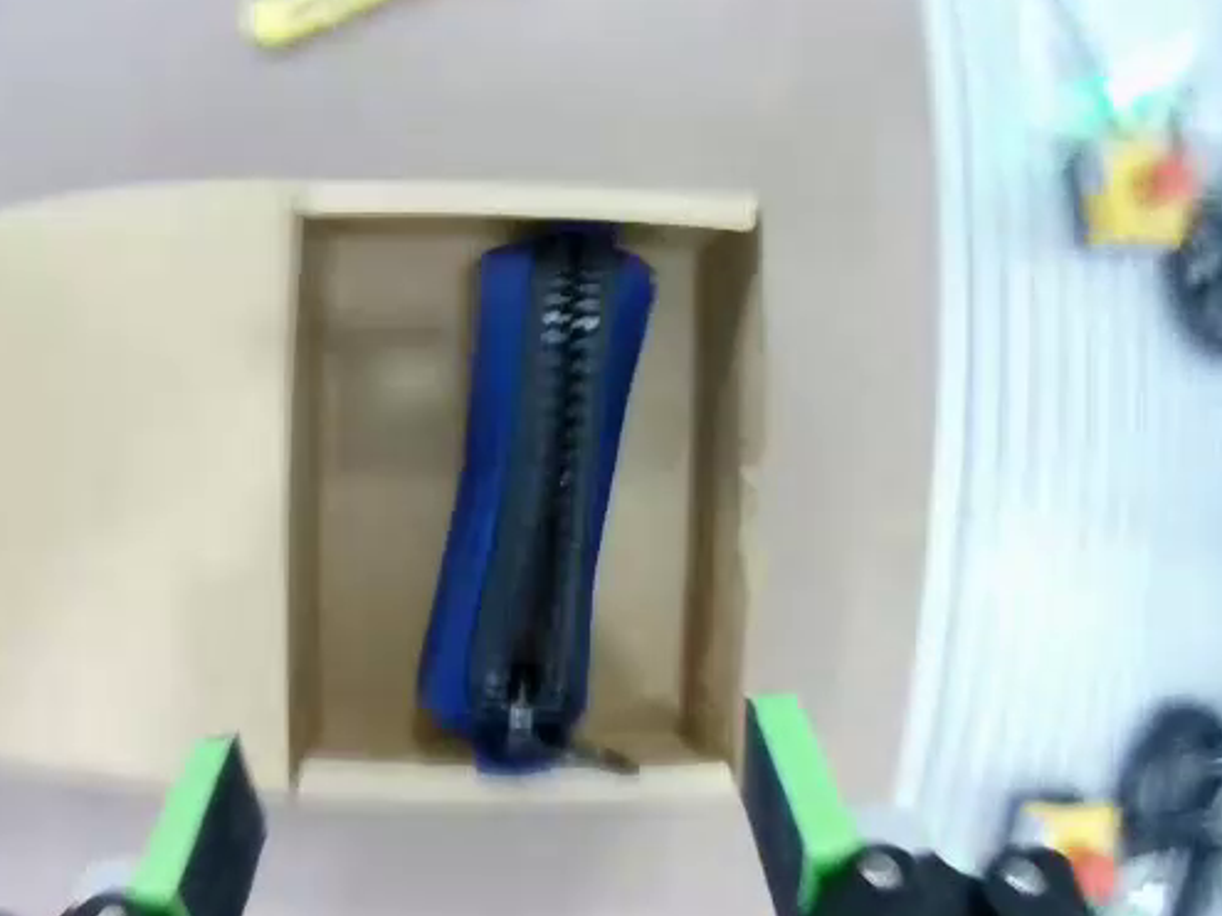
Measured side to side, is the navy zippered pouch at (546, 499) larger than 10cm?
No.
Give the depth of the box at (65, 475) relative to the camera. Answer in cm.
Roughly 32.9cm from the viewpoint.
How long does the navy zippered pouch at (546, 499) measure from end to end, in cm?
I make the navy zippered pouch at (546, 499) about 21.2cm.
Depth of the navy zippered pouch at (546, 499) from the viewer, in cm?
It's 32.2cm away.
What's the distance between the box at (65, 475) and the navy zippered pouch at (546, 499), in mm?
189mm
